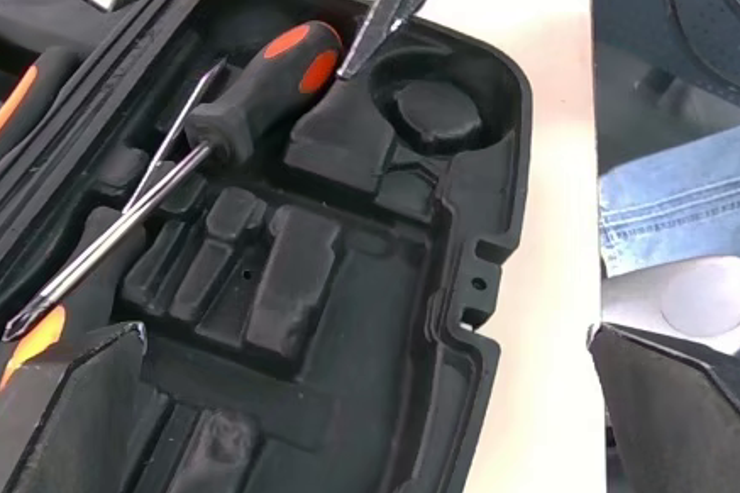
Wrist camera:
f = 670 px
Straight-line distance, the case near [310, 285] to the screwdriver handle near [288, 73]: 8.9 cm.
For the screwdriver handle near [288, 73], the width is 2.4 cm.
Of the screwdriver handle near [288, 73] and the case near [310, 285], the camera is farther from the screwdriver handle.
